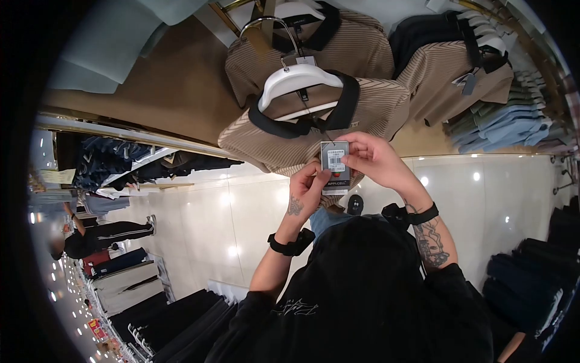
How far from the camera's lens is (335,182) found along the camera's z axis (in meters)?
0.342

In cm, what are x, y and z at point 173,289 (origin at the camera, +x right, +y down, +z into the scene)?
(-203.7, 150.7, 186.5)

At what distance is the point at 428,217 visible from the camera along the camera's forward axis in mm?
282

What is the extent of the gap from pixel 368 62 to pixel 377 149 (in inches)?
13.94

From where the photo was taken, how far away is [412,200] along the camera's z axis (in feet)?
0.933

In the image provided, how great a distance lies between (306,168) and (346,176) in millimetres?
74

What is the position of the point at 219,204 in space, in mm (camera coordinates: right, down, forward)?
(-913, 163, 1676)

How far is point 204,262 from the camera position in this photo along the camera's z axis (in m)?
1.753

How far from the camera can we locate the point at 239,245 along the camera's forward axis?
1.641 meters

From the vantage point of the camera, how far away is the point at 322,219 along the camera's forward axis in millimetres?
704

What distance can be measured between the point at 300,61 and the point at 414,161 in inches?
50.49

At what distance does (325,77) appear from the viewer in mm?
242

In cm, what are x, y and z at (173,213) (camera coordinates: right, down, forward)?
(-165.1, 30.8, 177.0)

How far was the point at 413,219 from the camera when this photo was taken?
297 millimetres

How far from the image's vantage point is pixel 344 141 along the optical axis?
0.323 m

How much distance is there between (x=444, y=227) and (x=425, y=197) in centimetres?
8.7

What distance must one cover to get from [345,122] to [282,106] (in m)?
0.125

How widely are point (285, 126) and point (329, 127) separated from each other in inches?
3.39
